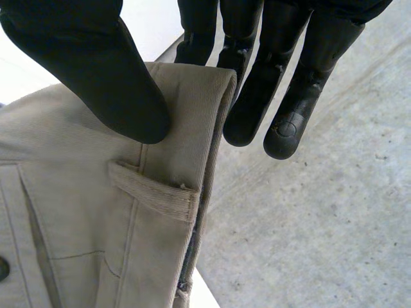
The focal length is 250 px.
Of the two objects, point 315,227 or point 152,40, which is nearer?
point 315,227

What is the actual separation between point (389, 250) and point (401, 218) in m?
0.081

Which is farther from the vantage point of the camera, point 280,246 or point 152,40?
point 152,40

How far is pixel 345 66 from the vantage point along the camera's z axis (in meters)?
0.703

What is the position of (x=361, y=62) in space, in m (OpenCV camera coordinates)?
(0.435, -0.246, 0.690)

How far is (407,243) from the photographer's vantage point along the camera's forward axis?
56.4cm

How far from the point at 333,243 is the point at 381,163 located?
23.0 cm

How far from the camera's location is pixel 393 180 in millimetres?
601

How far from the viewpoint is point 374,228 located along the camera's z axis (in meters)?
0.594

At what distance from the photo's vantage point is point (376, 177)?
2.021 ft

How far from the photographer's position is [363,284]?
0.577 m

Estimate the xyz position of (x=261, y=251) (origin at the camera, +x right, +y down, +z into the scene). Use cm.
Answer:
(15.5, 26.7, 67.6)

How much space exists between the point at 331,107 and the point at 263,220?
0.362m

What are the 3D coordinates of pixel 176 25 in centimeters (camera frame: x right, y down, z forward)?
(-9.9, -47.8, 94.9)

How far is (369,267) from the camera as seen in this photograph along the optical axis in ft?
1.903

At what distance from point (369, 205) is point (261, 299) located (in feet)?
1.180

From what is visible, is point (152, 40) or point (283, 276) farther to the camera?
point (152, 40)

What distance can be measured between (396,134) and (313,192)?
0.804ft

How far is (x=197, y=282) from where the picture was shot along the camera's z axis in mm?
685

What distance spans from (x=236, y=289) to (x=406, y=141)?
572mm

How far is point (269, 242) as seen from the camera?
67.3 cm
